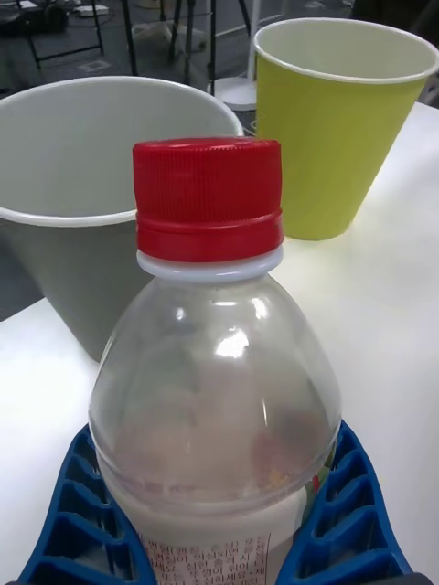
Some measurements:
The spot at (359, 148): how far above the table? ~17.2 cm.
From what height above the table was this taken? ~35.6 cm.
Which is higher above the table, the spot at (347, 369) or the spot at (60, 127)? The spot at (60, 127).
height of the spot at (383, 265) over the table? ~0.0 cm.
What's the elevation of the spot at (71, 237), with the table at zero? ~26.1 cm.
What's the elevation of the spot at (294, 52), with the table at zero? ~25.5 cm.
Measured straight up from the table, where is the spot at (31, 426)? ~7.6 cm.
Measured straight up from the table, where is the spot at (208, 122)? ~26.0 cm.
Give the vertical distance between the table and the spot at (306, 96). ~24.1 cm.
